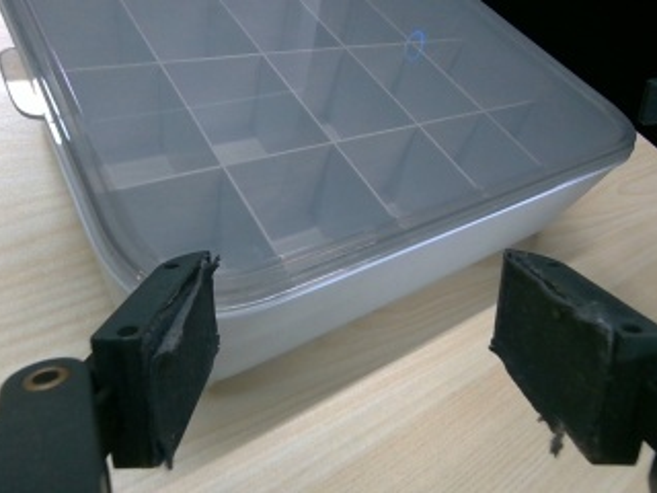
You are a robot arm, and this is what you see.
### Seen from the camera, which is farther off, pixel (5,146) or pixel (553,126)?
pixel (553,126)

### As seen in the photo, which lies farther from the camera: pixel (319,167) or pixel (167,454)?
pixel (319,167)

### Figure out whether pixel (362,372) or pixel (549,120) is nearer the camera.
pixel (362,372)

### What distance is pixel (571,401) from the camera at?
3.0 inches

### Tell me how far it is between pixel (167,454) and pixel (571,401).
2.7 inches

